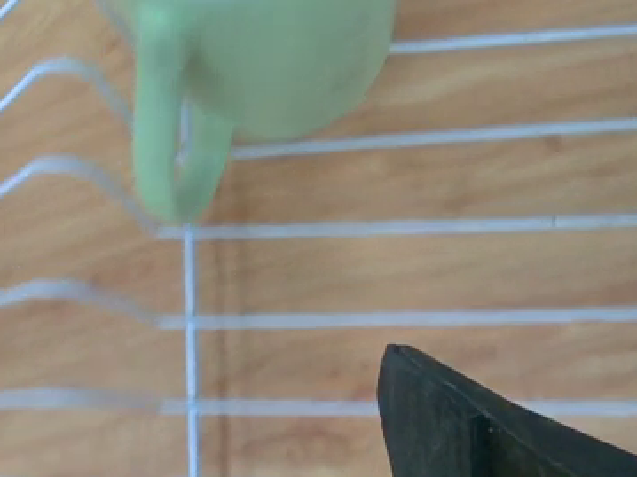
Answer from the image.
What depth does the camera see pixel [86, 105] at in mm?
298
Depth comparison between pixel [206, 364] and pixel [183, 208]: which is farther?
pixel [206, 364]
How far into the scene is pixel [171, 355], counting from the camera in mm?
289
Find the depth of pixel [91, 351]. In mm, please.
290
Quick one: depth of pixel [91, 311] in mm?
291
Checking: how far is pixel [196, 236] from my camera right now in mm?
291
